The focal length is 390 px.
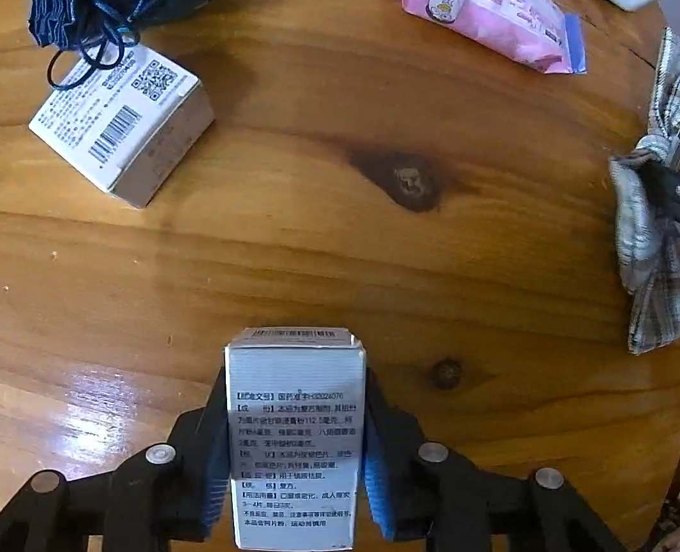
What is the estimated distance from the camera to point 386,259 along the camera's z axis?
12.5 centimetres

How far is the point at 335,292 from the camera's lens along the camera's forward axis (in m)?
0.12

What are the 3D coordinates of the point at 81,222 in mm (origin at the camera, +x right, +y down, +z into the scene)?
(-82, -18, 106)

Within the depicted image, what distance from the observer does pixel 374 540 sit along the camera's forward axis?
123mm

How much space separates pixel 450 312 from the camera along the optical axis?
0.423 ft

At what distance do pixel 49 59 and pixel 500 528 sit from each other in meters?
0.20

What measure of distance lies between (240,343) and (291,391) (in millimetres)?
17

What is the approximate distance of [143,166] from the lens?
9.5cm

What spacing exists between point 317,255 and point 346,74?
65mm

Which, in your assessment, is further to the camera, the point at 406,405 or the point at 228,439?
the point at 406,405

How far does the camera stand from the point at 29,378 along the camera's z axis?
0.328 ft

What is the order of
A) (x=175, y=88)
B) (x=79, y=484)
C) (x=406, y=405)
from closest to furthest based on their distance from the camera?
(x=79, y=484) < (x=175, y=88) < (x=406, y=405)

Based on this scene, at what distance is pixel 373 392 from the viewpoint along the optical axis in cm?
10.2

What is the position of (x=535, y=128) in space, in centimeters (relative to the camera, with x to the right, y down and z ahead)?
(8.3, -6.0, 14.0)

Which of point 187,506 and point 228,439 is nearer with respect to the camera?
point 187,506

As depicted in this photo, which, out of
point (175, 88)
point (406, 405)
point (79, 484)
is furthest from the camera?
point (406, 405)

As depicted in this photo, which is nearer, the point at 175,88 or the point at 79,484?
the point at 79,484

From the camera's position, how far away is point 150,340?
0.11 m

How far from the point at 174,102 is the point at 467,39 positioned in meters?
0.12

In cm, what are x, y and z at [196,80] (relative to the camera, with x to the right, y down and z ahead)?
(-3.7, -5.3, 9.0)

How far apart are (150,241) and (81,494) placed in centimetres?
7.7

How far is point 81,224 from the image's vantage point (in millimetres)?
106

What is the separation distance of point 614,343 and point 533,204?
0.256 feet
